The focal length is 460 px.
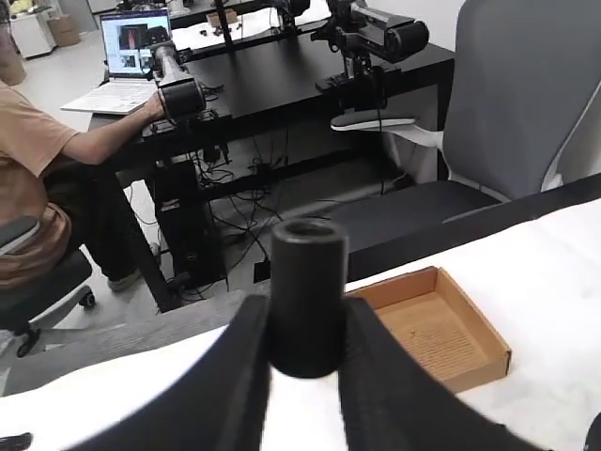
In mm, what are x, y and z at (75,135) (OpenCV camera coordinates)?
(-578, -178, 1197)

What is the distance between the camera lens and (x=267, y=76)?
1.623 meters

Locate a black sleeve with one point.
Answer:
[307, 283]

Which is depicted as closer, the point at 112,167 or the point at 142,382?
the point at 142,382

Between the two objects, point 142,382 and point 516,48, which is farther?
point 516,48

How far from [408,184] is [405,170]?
69mm

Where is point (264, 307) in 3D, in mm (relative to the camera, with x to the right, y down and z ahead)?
(-8, 23, 106)

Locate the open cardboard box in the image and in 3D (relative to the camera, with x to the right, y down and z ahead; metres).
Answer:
(478, 329), at (0.207, 0.145, 0.544)

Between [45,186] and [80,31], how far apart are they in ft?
8.790

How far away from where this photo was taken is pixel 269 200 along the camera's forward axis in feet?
7.496

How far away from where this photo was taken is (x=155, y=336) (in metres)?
0.654

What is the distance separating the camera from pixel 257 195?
234.5 cm

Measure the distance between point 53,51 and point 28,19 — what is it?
28.2 cm

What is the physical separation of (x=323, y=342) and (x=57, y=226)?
1490 mm

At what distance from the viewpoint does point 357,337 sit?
0.307ft

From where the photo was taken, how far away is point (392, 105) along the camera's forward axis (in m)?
1.464

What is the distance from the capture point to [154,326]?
673 millimetres

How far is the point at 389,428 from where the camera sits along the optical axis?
2.53 inches

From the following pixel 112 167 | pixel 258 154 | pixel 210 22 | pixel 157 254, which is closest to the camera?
pixel 112 167
